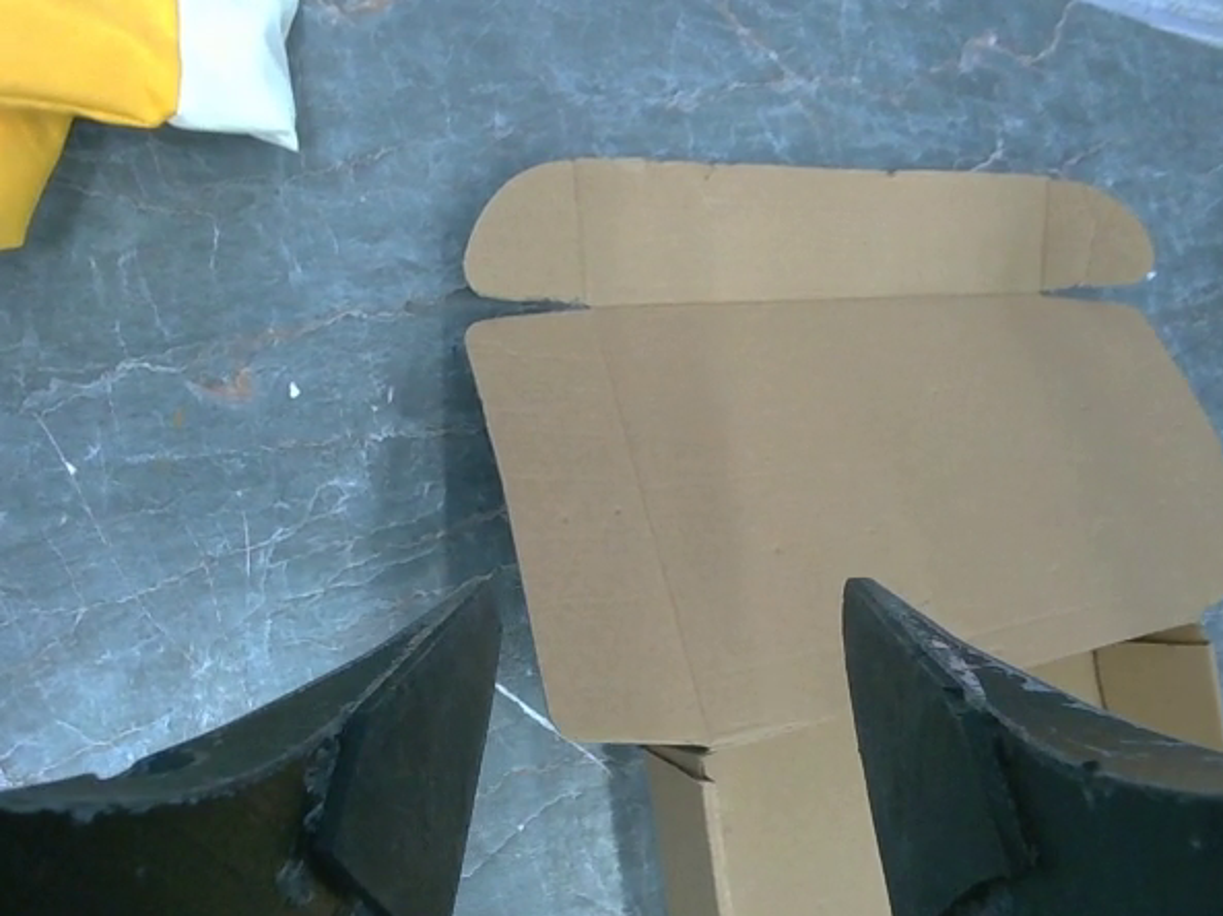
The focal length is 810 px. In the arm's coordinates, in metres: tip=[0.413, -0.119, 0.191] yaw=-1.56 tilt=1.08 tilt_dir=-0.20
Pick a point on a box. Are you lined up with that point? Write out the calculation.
Box: at (821, 380)
Going straight down, the gripper lands at: (527, 610)
Gap right in the picture ≈ 0.136 m
Gap up in the picture ≈ 0.102 m
Picture right, in the arm's axes = (cos(yaw), sin(yaw)) = (cos(-1.56), sin(-1.56)) = (0.011, -1.000)
Picture up, in the arm's axes = (-sin(yaw), cos(yaw)) = (1.000, 0.011)
Move = gap right × picture right + gap up × picture up = 0.136 × (0.011, -1.000) + 0.102 × (1.000, 0.011) = (0.103, -0.135) m
Goal = tip + move = (0.413, -0.119) + (0.103, -0.135) = (0.516, -0.254) m
Distance to move = √(0.103² + (-0.135)²) = 0.170 m
Lined up (within 0.02 m)? 0.170 ≥ 0.02, so no
